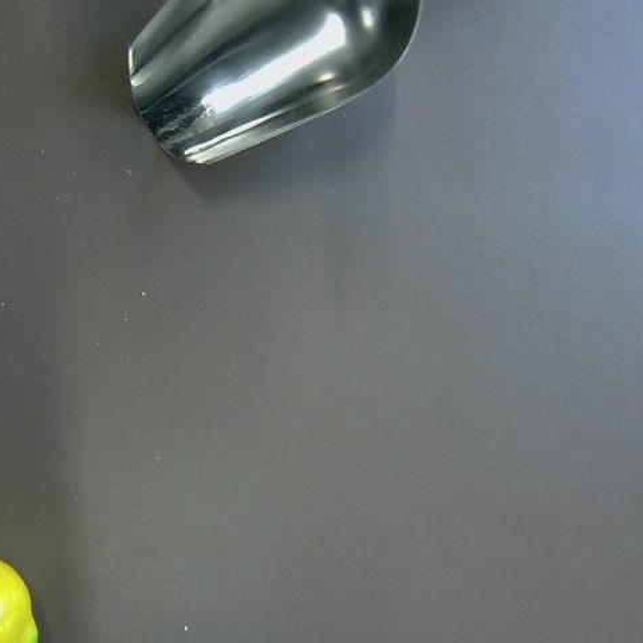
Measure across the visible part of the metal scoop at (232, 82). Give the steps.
Real size ≈ 12.0 cm
Edges: (129, 82), (375, 82)
Size in pixels = 375 - 129 = 246 px
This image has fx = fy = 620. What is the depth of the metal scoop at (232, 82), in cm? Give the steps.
Distance from the camera = focal length · real size / size in pixels = 620 · 12.0 / 246 = 30.2 cm
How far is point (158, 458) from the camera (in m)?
0.325
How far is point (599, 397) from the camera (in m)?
0.352
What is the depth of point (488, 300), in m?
0.343
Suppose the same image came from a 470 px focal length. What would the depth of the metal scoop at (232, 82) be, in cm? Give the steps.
Distance from the camera = focal length · real size / size in pixels = 470 · 12.0 / 246 = 22.9 cm
